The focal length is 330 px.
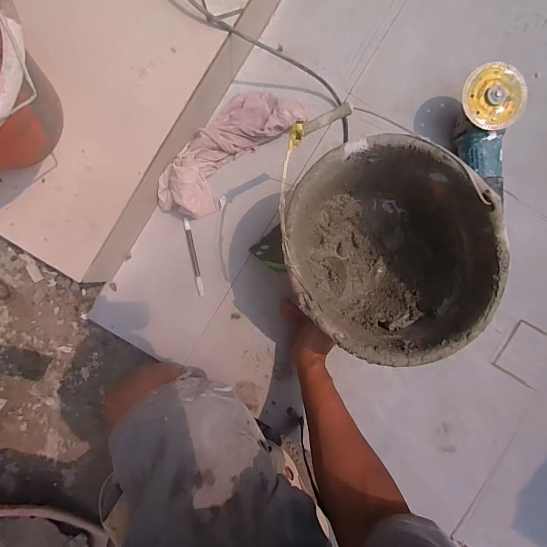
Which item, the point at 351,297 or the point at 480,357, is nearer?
the point at 351,297

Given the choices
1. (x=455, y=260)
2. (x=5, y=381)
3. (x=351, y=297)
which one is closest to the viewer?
(x=455, y=260)

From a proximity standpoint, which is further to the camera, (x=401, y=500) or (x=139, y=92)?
(x=139, y=92)

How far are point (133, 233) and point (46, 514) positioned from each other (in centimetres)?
57.0

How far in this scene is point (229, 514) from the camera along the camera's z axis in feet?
1.265

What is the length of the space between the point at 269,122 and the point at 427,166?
0.888 feet

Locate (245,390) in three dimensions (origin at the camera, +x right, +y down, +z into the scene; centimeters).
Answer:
(-5.2, 21.6, 61.5)

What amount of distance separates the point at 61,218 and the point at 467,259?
60.2cm

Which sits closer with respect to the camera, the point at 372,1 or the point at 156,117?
the point at 156,117

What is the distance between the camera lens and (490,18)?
0.600m

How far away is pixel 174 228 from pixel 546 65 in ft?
2.392

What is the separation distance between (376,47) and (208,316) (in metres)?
0.576

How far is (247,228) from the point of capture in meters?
0.609

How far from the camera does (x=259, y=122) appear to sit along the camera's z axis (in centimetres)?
57.3

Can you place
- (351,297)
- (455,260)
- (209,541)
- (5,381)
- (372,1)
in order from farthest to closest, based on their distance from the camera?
(5,381), (372,1), (351,297), (455,260), (209,541)

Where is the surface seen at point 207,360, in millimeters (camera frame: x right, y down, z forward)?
(-123, 161, 615)

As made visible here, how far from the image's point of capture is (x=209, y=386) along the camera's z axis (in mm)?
469

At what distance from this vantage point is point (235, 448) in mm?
427

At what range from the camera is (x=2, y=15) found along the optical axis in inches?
13.51

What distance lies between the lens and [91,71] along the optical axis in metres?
0.498

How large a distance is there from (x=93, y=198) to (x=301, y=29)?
0.469 metres

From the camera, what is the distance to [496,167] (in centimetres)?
54.2

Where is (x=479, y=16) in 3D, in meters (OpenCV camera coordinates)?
(0.372, -0.464, 0.600)
